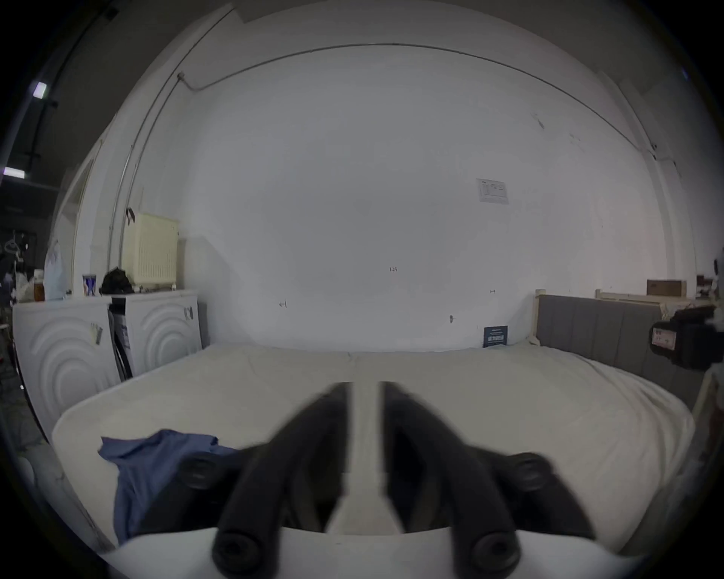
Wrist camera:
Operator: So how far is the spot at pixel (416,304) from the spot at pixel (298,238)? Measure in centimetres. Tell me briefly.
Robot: The spot at pixel (416,304) and the spot at pixel (298,238) are 77.6 cm apart.
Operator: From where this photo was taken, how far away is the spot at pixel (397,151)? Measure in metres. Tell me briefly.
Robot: The distance between the lens and the spot at pixel (397,151) is 1.151 m.
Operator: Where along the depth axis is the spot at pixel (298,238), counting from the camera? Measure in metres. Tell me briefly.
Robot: The distance from the camera to the spot at pixel (298,238) is 1.207 m.
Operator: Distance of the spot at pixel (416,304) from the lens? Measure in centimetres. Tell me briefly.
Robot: Seen from the camera, the spot at pixel (416,304) lies at a depth of 117.5 cm.
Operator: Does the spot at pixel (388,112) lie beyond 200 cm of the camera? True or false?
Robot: false
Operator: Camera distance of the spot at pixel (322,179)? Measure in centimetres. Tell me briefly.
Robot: The spot at pixel (322,179) has a depth from the camera of 118.6 cm.
